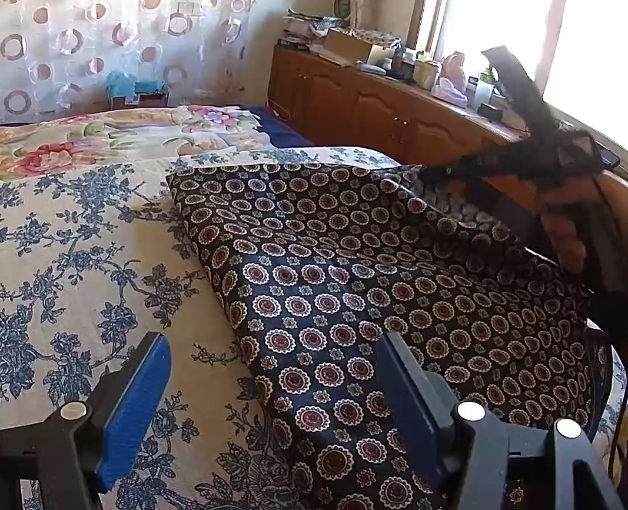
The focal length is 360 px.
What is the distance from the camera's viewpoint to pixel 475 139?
1.202m

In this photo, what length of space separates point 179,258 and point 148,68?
5.988 feet

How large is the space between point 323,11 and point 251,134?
4.525ft

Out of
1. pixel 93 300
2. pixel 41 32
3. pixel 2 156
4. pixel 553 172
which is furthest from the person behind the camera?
pixel 41 32

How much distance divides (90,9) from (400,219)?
185.9 cm

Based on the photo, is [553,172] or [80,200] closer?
[553,172]

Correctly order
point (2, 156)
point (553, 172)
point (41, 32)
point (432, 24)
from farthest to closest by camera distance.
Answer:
point (432, 24) → point (41, 32) → point (2, 156) → point (553, 172)

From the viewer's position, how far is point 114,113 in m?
1.081

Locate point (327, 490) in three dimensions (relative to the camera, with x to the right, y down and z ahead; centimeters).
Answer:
(0.8, 9.6, 12.6)

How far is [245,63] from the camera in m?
1.883

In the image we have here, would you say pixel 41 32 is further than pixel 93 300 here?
Yes

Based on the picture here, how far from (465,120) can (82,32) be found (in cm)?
178.1

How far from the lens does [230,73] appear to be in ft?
6.139

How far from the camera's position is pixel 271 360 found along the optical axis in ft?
0.560

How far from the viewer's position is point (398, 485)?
4.91 inches

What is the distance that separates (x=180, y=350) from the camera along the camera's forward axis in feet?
0.610

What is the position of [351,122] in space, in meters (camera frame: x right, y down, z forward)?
(0.186, -0.625, 1.645)

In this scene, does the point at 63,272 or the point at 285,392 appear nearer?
the point at 285,392

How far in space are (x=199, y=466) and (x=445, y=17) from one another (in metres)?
2.030

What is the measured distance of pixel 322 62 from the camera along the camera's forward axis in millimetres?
1677

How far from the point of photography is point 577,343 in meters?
0.223

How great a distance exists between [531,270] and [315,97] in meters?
1.739

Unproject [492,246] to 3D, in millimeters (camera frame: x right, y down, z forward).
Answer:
(146, -7, 271)
